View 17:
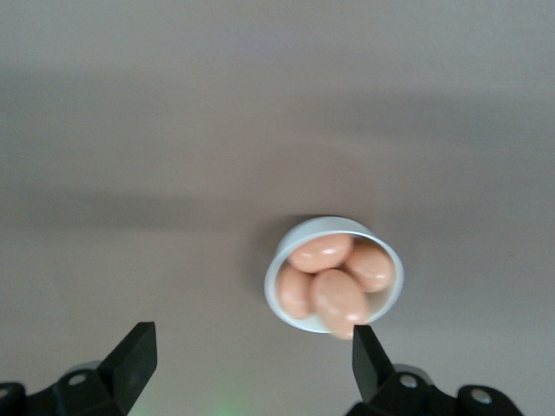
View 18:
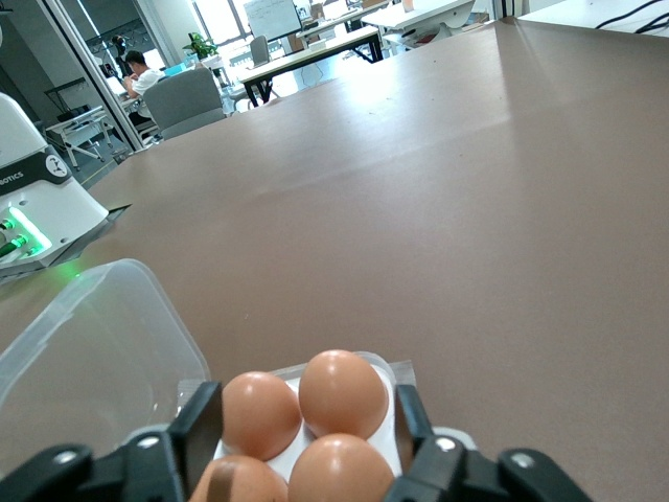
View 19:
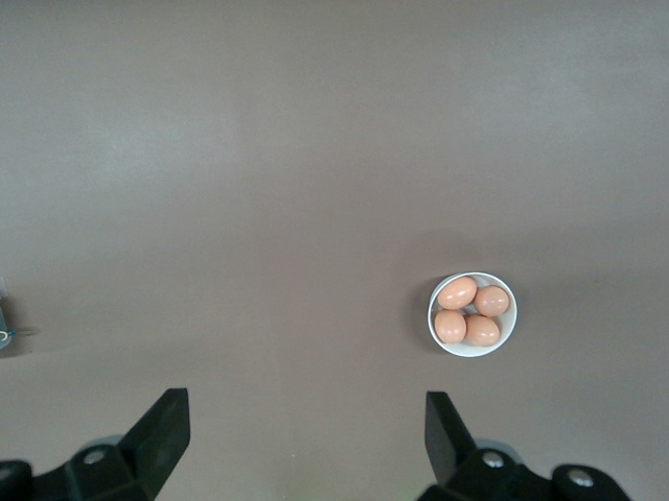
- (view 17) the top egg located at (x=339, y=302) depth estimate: 0.27 m
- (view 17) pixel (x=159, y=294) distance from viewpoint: 0.36 m
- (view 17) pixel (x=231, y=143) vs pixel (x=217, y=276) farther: pixel (x=217, y=276)
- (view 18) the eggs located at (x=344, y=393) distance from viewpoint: 0.18 m
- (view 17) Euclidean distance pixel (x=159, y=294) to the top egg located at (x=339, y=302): 0.20 m
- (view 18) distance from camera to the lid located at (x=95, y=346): 0.18 m
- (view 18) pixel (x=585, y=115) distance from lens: 0.46 m
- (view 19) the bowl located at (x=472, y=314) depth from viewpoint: 0.55 m
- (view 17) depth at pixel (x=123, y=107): 0.26 m
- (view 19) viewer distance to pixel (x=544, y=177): 0.55 m
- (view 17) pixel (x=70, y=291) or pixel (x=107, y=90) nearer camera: pixel (x=107, y=90)
